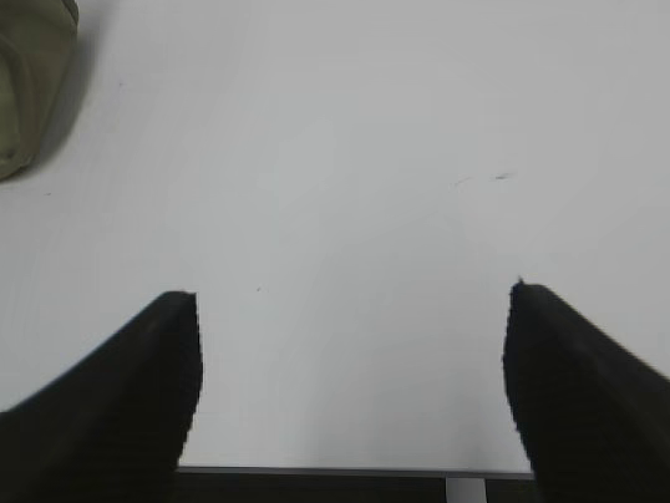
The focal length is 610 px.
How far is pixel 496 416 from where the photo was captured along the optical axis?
1.067 feet

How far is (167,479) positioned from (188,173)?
0.303 m

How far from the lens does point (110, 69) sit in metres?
0.426

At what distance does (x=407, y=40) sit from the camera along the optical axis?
1.456 feet

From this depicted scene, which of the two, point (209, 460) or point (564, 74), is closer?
point (209, 460)

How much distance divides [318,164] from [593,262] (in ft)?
0.592

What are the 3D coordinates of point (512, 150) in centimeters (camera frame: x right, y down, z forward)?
(11.9, -6.8, 40.1)

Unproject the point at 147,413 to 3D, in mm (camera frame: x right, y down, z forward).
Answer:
(-28, 25, 97)

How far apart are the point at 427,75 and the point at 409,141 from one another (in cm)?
6.1

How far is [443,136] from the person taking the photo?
40.6cm

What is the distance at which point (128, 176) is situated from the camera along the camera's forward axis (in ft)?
1.273

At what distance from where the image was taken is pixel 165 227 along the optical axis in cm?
37.2

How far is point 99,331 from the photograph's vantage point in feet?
1.127

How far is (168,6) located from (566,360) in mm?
442

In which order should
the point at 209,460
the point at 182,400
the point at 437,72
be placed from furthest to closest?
the point at 437,72
the point at 209,460
the point at 182,400

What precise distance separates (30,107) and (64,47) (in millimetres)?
46

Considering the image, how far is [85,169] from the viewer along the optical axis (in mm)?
390

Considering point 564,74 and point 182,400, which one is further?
point 564,74

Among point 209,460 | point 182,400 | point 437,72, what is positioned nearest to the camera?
point 182,400

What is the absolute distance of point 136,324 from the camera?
0.103m

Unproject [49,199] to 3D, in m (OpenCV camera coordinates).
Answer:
(-0.173, -0.032, 0.380)
